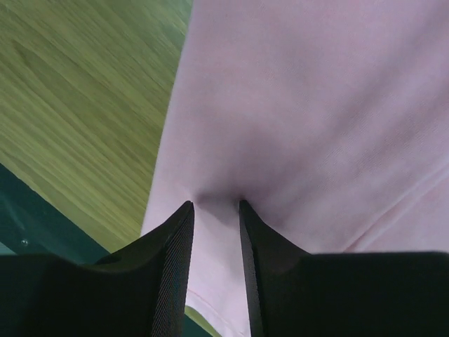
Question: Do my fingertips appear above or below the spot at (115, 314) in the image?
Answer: above

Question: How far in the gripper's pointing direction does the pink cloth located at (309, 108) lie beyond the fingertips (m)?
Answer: 0.009

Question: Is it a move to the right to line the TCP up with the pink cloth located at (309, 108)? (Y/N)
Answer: Y

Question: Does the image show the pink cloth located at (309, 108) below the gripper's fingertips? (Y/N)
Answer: N

